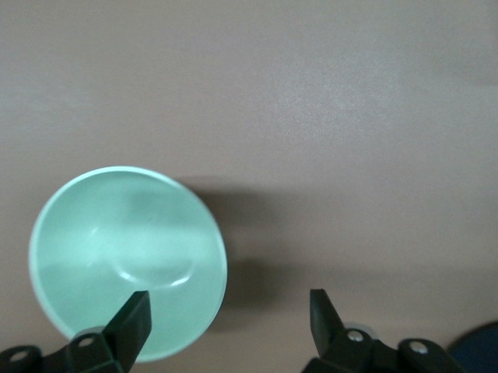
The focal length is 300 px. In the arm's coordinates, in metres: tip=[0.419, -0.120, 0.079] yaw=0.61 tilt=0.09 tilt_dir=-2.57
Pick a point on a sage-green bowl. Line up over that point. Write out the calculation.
Sage-green bowl: at (123, 229)
Where the gripper would land: (245, 249)
Error right in the picture ≈ -0.102 m
Error up in the picture ≈ 0.015 m
Picture right, in the arm's axes = (cos(yaw), sin(yaw)) = (cos(0.61), sin(0.61)) = (0.820, 0.573)
Picture up, in the arm's axes = (-sin(yaw), cos(yaw)) = (-0.573, 0.820)
Move = error right × picture right + error up × picture up = -0.102 × (0.820, 0.573) + 0.015 × (-0.573, 0.820) = (-0.092, -0.046) m
New position = tip + move = (0.419, -0.120) + (-0.092, -0.046) = (0.327, -0.166) m
Length of the move = √((-0.092)² + (-0.046)²) = 0.103 m
Already lined up (within 0.02 m)? 0.103 ≥ 0.02, so no
